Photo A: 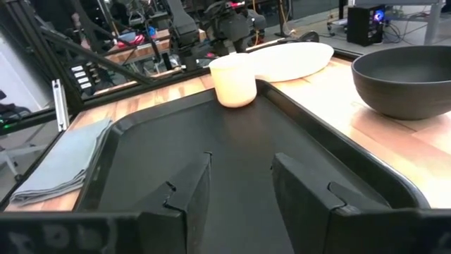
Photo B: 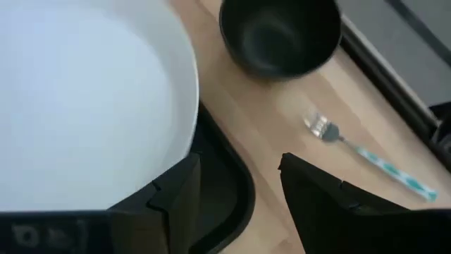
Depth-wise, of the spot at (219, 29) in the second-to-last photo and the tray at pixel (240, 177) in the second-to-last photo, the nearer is the tray at pixel (240, 177) in the second-to-last photo.
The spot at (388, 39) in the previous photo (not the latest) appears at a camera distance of 3244 millimetres.
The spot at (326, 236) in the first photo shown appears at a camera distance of 61 millimetres.
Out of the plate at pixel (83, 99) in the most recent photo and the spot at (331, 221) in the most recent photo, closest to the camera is the spot at (331, 221) in the most recent photo.
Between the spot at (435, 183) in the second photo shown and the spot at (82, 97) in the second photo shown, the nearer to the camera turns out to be the spot at (82, 97) in the second photo shown.
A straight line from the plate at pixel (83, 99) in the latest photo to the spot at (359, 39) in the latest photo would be 381 millimetres long.
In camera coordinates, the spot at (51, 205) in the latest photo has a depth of 183 millimetres.
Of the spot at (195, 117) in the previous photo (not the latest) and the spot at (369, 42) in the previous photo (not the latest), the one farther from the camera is the spot at (369, 42) in the previous photo (not the latest).
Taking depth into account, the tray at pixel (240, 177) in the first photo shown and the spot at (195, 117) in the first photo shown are 216 millimetres apart.
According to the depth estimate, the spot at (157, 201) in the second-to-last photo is 64 millimetres from the camera.
